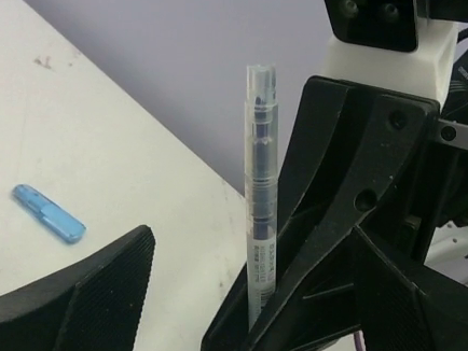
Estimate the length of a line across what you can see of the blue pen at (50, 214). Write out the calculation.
True size: about 8.7 cm
Opposite edges: (15, 187), (80, 237)
Apparent size = sqrt((80 - 15)^2 + (237 - 187)^2) = 82 px
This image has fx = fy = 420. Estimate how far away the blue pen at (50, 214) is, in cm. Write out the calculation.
Depth = focal length * true size / apparent size = 420 * 8.7 / 82 = 44.6 cm
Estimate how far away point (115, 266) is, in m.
0.115
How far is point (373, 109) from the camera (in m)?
0.166
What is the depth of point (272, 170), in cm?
12.4
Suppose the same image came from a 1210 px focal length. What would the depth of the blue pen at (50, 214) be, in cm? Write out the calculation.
Depth = focal length * true size / apparent size = 1210 * 8.7 / 82 = 128.4 cm
